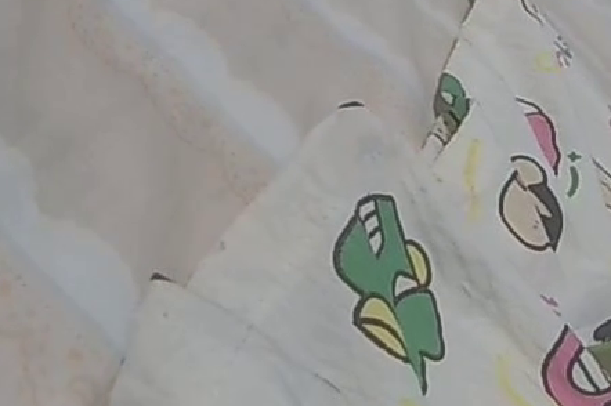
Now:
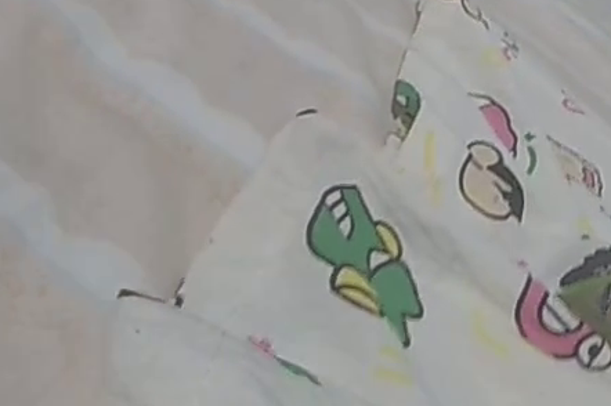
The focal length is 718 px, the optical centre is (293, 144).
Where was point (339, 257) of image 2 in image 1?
[366, 283]
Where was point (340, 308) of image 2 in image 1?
[360, 344]
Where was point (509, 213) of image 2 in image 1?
[546, 243]
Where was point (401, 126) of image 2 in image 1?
[444, 128]
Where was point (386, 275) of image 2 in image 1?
[410, 305]
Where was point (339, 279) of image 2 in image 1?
[364, 311]
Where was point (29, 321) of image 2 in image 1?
out of view
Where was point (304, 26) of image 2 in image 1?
out of view
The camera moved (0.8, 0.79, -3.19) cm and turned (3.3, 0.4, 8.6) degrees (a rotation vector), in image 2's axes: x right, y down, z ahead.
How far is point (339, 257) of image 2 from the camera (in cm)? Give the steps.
Same point in image 1: (366, 283)
Lens distortion: small
Corrected for the turn = (366, 283) rotated by (-3.3, -0.4, -8.6) degrees = (385, 314)
Parallax in y = 314 − 257 = 57 px
Pixels from centre = 314 − 144 = 170 px
Depth = (focal length × move down − pixels from centre × move ahead) / parallax = (718 × 0.79 − 170 × (-3.19)) / 57 = (567.22 − (-542.3)) / 57 = 1109.52 / 57 = 19.5 cm
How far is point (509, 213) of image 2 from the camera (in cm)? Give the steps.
Same point in image 1: (546, 243)
Lens distortion: too large to triangulate
Depth ≈ 26.0 cm
